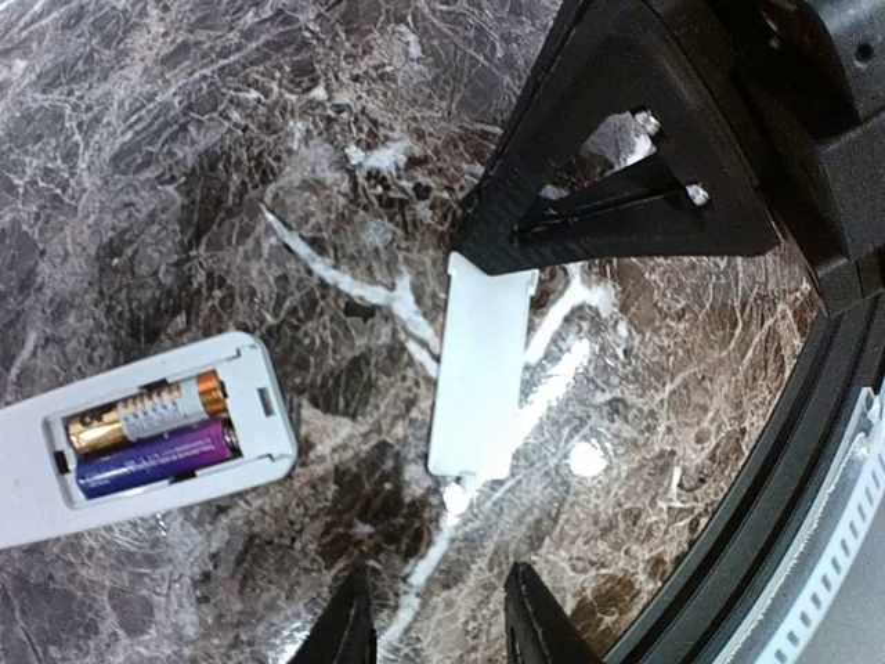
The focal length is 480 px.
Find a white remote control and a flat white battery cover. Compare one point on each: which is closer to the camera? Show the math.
White remote control: at (138, 443), depth ≈ 9.6 cm
Flat white battery cover: at (479, 367), depth ≈ 13.3 cm
Comparison: 9.6 < 13.3
Answer: white remote control
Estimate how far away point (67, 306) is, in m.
0.11
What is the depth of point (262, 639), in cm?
11.2
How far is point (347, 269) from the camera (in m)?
0.13
